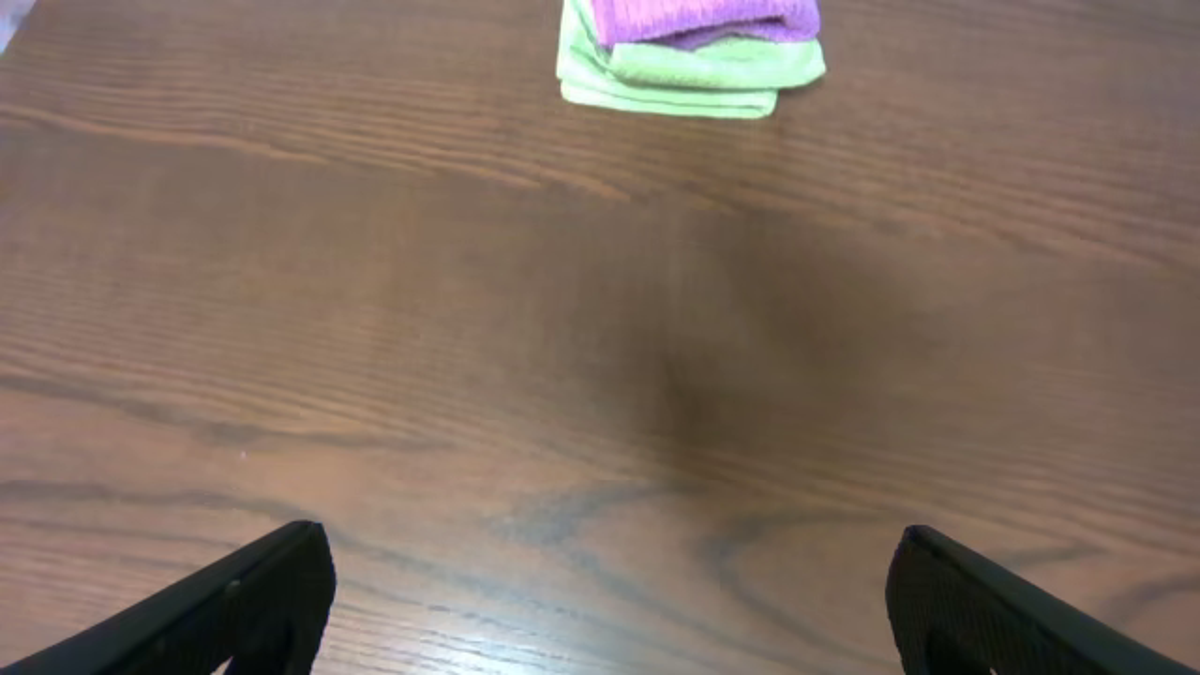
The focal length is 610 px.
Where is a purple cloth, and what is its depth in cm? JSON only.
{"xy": [672, 29], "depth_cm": 37.3}
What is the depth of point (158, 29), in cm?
48.0
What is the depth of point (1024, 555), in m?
0.322
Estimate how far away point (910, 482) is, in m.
0.338
